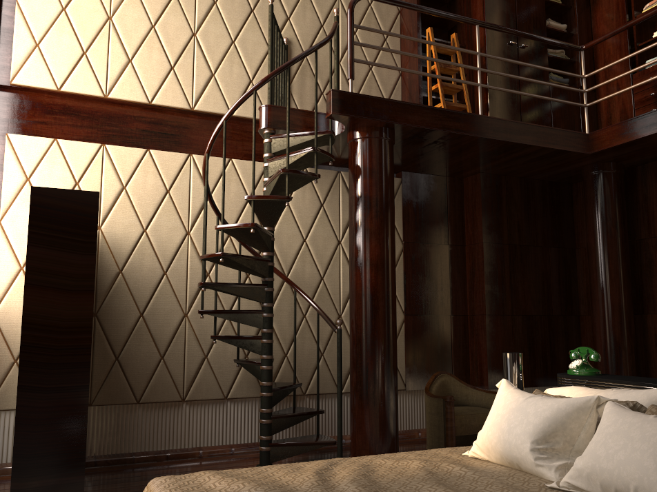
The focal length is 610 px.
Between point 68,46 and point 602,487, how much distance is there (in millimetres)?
4101

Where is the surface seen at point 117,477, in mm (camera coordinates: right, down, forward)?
(-1254, 1381, 3653)

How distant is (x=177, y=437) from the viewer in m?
4.22

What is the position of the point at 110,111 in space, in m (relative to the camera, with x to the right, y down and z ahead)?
(-1.56, -0.96, 4.36)

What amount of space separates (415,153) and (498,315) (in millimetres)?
1580

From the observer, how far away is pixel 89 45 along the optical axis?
4.26 meters

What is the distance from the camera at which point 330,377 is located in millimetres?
4716

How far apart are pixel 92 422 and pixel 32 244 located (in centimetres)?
164

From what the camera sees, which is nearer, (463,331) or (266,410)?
(266,410)

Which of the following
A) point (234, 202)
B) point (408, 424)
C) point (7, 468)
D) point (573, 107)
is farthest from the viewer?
point (573, 107)

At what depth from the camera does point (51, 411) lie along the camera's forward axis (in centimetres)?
281

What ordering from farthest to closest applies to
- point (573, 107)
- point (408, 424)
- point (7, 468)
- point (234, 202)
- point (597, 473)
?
point (573, 107) > point (408, 424) > point (234, 202) > point (7, 468) > point (597, 473)

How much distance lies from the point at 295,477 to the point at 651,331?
153 inches

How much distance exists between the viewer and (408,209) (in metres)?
5.19

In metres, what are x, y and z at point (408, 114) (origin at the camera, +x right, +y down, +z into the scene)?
(0.53, -0.88, 4.04)

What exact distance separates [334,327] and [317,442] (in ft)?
2.41

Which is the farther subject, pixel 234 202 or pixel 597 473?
pixel 234 202

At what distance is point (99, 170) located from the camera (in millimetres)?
4192

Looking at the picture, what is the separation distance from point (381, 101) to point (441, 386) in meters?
2.13

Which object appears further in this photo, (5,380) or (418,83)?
(418,83)

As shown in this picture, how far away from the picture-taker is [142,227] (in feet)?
14.0

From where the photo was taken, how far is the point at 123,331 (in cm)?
413

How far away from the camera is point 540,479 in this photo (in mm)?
2011
